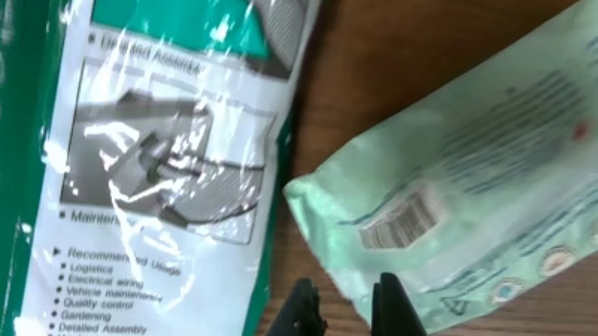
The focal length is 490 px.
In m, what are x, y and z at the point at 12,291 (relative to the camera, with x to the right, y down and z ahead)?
(-0.074, 0.032, 0.137)

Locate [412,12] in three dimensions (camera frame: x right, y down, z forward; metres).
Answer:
(0.033, -0.045, 0.136)

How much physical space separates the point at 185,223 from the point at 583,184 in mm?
112

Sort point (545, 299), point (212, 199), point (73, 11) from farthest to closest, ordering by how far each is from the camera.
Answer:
1. point (545, 299)
2. point (212, 199)
3. point (73, 11)

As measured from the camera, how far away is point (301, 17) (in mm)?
117

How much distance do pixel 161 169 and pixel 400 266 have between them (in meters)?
0.068

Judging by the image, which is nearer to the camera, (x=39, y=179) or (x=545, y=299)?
(x=39, y=179)

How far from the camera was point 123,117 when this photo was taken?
0.406 feet

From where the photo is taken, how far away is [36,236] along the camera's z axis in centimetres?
13.3

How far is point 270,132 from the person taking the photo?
0.128m

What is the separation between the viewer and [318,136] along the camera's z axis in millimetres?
147

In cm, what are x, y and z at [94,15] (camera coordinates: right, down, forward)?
(-4.7, -3.5, 11.5)

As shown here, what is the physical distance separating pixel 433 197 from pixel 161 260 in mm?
76

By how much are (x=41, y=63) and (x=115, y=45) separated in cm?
1.7

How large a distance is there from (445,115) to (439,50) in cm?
2.7

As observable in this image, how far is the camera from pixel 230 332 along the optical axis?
0.155m

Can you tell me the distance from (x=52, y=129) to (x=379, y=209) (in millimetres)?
83

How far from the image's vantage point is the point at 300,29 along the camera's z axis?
0.387 feet

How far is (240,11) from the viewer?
11.5 centimetres

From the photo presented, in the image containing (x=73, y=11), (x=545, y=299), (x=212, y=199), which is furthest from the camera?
(x=545, y=299)

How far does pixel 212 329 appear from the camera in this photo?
0.503ft

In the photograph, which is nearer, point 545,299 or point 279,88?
point 279,88

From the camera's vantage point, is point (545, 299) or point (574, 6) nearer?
point (574, 6)
